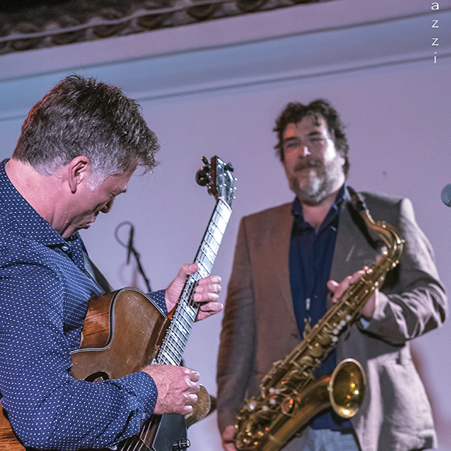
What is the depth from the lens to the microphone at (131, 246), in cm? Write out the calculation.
Edge pixels: (130, 225), (129, 262)
Physical size across the view ≈ 24.3 cm
Apparent size = √((130 − 129)² + (262 − 225)²) = 37 px
Focal length ≈ 760 px
Distance = focal length × physical size / apparent size = 760 × 24.3 / 37 = 499.1 cm
